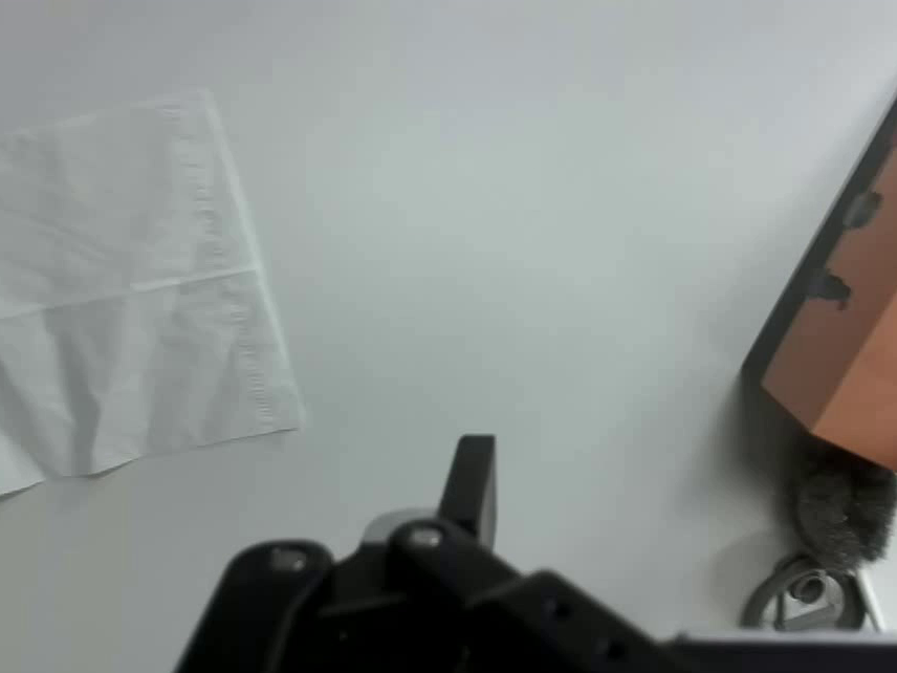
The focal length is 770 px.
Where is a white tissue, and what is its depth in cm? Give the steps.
Pixel: (80, 302)
Edges: (43, 129), (119, 463)
Span in the image = sqrt((119 - 43)^2 + (463 - 129)^2) = 343 px
Actual span ≈ 20.5 cm
Depth = focal length * actual span / span in the image = 770 * 20.5 / 343 = 46.0 cm
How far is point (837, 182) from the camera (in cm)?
47.7
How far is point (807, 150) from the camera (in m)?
0.471
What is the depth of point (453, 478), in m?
0.138
